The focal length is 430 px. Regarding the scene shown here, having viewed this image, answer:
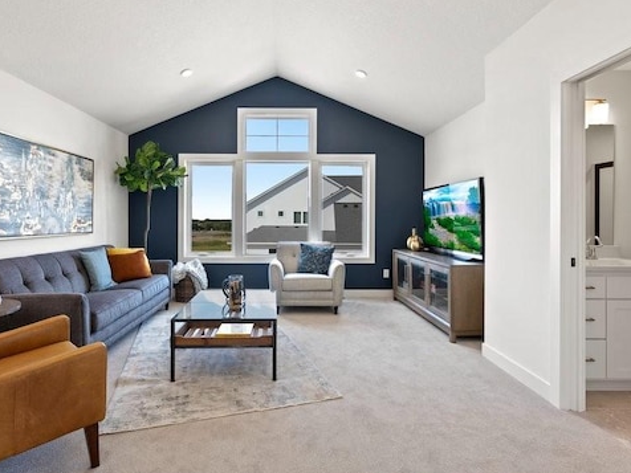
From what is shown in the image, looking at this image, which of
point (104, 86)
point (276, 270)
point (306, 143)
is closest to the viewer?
point (104, 86)

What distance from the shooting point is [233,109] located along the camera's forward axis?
19.7ft

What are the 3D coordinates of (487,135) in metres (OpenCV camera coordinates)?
(1.39, -0.83, 3.58)

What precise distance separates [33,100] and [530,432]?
454cm

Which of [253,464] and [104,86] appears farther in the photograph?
[104,86]

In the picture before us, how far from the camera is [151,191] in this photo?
19.1ft

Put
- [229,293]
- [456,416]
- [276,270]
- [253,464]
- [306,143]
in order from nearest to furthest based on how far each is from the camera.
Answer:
[253,464] → [456,416] → [229,293] → [276,270] → [306,143]

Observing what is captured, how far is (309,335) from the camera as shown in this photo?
408 cm

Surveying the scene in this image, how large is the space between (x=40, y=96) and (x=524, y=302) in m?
4.45

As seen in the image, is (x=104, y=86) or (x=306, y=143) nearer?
(x=104, y=86)

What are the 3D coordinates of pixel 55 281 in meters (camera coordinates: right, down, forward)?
(-2.23, 0.38, 3.50)

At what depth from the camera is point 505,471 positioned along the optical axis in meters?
1.98

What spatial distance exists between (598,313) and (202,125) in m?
5.05

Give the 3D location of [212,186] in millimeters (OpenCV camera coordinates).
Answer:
(-1504, -734, 6095)

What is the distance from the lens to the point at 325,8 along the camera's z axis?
3713 millimetres

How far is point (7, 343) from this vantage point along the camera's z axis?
81.9 inches

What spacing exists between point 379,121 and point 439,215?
1.74 metres

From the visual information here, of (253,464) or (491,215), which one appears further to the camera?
(491,215)

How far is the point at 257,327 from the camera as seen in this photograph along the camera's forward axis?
325 cm

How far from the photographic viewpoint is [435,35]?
11.9 feet

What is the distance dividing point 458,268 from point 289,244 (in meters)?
2.24

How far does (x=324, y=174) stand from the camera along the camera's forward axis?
620 centimetres

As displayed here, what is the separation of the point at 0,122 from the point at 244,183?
320cm
